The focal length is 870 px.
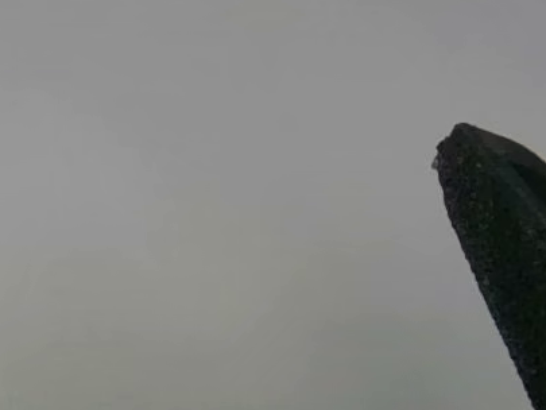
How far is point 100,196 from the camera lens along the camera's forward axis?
29.3 centimetres

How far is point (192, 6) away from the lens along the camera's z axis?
1.234 ft

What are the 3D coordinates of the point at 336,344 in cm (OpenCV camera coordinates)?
(1.7, 4.0, 26.8)

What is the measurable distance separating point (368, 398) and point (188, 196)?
0.089m

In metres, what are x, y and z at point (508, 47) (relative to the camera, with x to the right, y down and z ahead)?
(0.091, -0.064, 0.386)

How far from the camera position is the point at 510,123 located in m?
0.354

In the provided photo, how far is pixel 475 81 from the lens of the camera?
0.367 metres

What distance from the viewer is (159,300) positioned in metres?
0.267

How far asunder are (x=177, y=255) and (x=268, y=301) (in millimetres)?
32

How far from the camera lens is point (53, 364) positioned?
244mm

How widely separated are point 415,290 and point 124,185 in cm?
9.8

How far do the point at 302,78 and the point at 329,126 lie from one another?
0.028 meters

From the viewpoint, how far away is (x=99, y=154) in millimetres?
307

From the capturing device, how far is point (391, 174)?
323mm

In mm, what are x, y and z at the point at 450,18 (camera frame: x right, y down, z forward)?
(71, -79, 394)

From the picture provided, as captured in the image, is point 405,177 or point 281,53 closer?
point 405,177

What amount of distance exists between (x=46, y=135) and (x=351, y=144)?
0.110m

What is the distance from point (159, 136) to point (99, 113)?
0.025 m

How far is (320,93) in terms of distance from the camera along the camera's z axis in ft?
1.143
